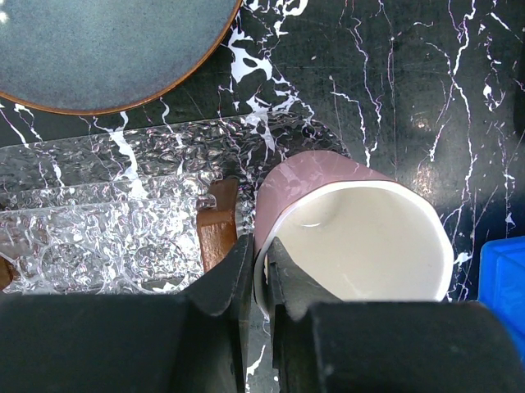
The side-to-side move that centers the gripper on the pink mug near [369, 239] is 0.064 meters right.
The fingertips would draw even with the pink mug near [369, 239] after a forward move of 0.023 meters.
